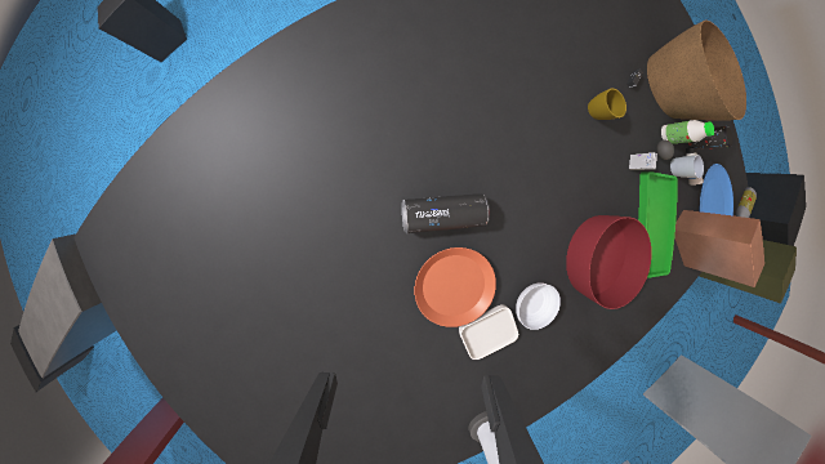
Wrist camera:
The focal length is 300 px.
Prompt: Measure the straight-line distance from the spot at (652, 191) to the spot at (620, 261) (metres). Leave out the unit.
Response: 0.19

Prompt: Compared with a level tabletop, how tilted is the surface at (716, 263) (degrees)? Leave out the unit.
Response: 90

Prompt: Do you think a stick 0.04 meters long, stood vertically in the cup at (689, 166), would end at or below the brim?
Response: yes

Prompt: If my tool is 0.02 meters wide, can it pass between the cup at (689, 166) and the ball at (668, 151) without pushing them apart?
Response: yes

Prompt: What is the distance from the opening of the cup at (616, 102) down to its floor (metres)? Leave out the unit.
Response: 0.06

